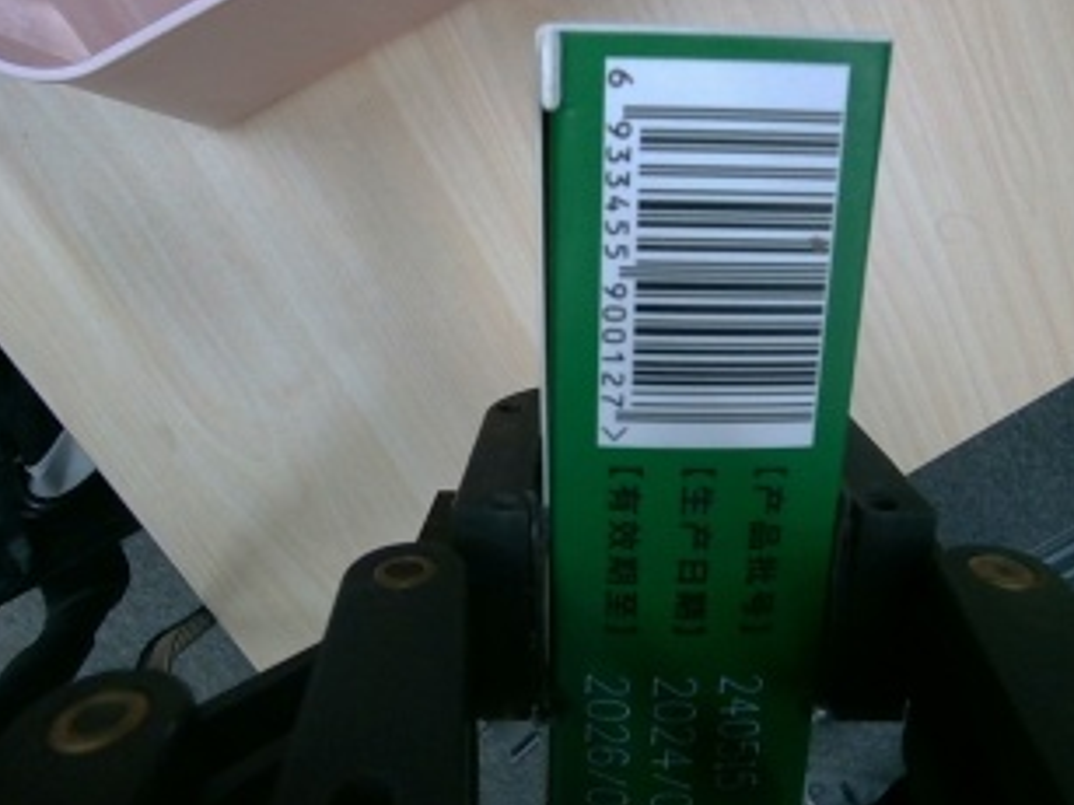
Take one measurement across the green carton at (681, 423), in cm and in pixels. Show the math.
Physical size ≈ 3.0 cm
Edges: (543, 423), (851, 423)
Apparent size = 851 − 543 = 308 px
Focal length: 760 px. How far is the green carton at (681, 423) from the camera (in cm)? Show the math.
Distance = focal length × physical size / apparent size = 760 × 3.0 / 308 = 7.4 cm
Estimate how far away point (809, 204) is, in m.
0.069
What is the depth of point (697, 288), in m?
0.070
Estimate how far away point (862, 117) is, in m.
0.067
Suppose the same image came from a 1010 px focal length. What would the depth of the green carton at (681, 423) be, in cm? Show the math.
Distance = focal length × physical size / apparent size = 1010 × 3.0 / 308 = 9.8 cm
